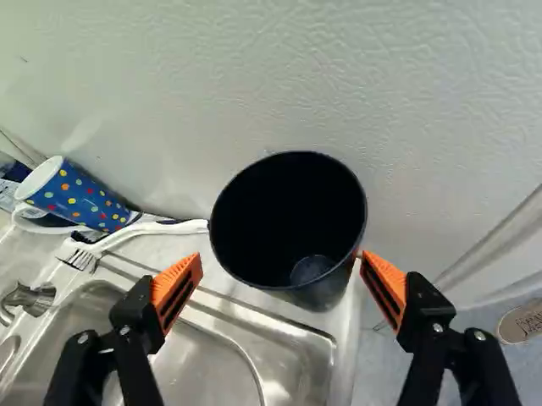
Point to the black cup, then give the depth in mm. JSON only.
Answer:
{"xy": [292, 222], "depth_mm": 183}

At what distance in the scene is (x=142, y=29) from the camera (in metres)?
0.104

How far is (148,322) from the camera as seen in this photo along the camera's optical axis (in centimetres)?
11.1

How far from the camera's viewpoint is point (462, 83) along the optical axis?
7.8 cm

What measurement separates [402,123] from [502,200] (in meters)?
0.081

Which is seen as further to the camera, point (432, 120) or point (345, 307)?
point (345, 307)

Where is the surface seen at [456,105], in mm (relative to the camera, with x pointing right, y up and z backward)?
(76, 45, -85)

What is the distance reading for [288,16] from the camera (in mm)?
79

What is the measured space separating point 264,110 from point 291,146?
29 mm

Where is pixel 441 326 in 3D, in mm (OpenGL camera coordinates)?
(86, -62, -106)

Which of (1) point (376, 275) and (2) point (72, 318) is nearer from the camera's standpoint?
(1) point (376, 275)

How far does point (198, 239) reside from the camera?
331 millimetres

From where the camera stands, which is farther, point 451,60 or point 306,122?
point 306,122

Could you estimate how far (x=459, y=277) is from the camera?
0.679ft

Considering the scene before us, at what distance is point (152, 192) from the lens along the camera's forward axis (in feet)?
1.034

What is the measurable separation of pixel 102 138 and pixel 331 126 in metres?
0.256

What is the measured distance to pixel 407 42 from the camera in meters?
0.074

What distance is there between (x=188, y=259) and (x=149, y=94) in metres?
0.125
